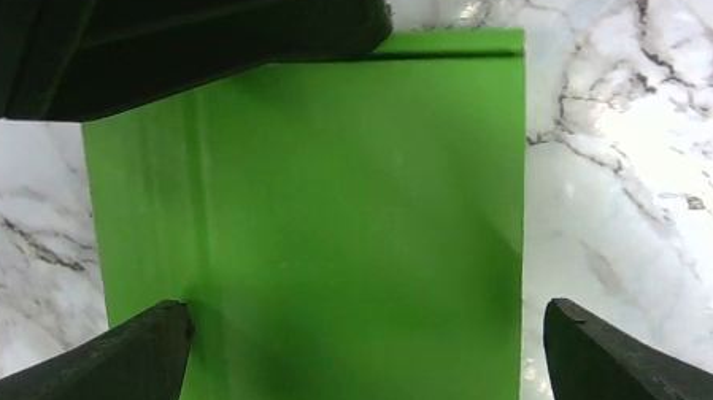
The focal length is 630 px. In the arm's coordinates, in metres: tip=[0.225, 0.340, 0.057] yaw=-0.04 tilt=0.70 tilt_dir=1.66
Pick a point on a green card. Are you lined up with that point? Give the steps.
Green card: pixel (326, 207)
Spot straight below the gripper: (364, 312)
Error right in the image ≈ -0.008 m
Error up in the image ≈ 0.027 m
Image right, in the arm's axes = (cos(yaw), sin(yaw)) = (cos(-0.04), sin(-0.04)) = (0.999, -0.040)
Image up, in the arm's axes = (-sin(yaw), cos(yaw)) = (0.040, 0.999)
Move = error right × image right + error up × image up = -0.008 × (0.999, -0.040) + 0.027 × (0.040, 0.999) = (-0.007, 0.027) m
Goal = tip + move = (0.225, 0.340) + (-0.007, 0.027) = (0.218, 0.367) m
Distance to move = √((-0.007)² + 0.027²) = 0.028 m
Lined up (within 0.02 m)? 0.028 ≥ 0.02, so no
